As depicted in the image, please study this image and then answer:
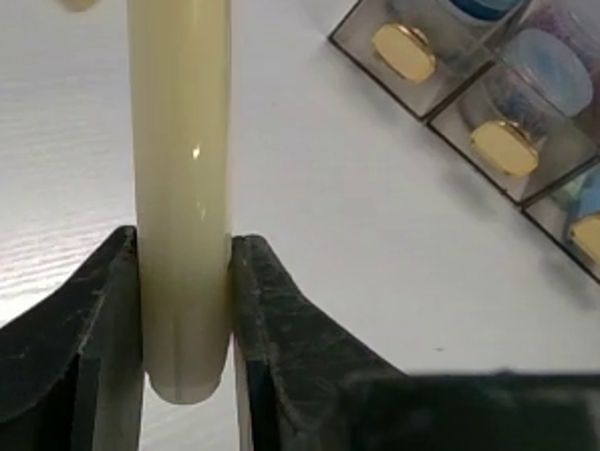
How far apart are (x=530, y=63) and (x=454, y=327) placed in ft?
0.541

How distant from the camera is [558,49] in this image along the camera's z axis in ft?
1.608

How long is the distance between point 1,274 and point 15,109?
80mm

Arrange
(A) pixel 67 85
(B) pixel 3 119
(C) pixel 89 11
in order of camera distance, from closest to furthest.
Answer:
(B) pixel 3 119, (A) pixel 67 85, (C) pixel 89 11

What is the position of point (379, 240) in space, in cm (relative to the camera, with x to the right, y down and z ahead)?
(4.1, 0.7, 42.0)

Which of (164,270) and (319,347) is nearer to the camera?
(319,347)

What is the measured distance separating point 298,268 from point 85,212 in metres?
0.107

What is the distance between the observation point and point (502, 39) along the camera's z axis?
0.470 m

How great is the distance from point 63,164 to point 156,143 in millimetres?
245

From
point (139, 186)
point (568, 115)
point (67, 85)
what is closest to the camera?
point (139, 186)

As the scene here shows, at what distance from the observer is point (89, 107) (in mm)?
360

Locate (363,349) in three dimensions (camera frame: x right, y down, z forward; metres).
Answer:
(0.007, 0.013, 0.089)

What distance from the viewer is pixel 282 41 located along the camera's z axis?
0.453m

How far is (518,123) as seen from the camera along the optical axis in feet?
1.493

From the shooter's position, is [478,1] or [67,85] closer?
[67,85]

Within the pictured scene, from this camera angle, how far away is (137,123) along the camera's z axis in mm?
110

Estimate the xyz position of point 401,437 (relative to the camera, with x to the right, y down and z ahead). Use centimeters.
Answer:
(0.4, 0.9, 3.4)

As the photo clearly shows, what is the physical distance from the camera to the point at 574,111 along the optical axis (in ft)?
1.535

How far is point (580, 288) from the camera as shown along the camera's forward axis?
48.8cm

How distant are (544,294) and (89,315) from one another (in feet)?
1.328

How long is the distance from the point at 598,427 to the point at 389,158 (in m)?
0.423

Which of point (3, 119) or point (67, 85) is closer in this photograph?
point (3, 119)

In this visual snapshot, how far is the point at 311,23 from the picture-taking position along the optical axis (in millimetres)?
474
